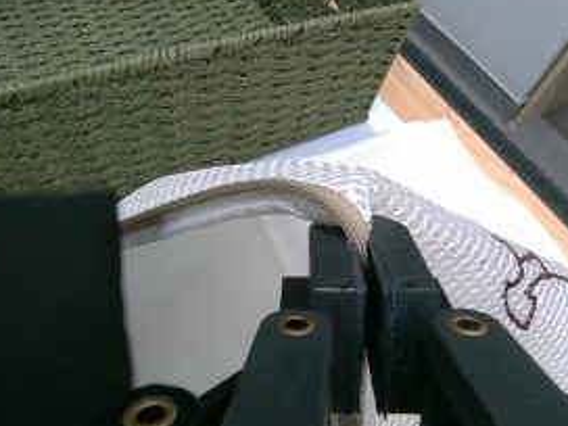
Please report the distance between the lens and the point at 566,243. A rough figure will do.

Roughly 38cm

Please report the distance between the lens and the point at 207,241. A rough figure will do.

Roughly 31cm

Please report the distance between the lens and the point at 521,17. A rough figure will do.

Roughly 129cm

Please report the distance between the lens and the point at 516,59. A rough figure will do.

Roughly 135cm

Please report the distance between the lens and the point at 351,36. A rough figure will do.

Roughly 31cm

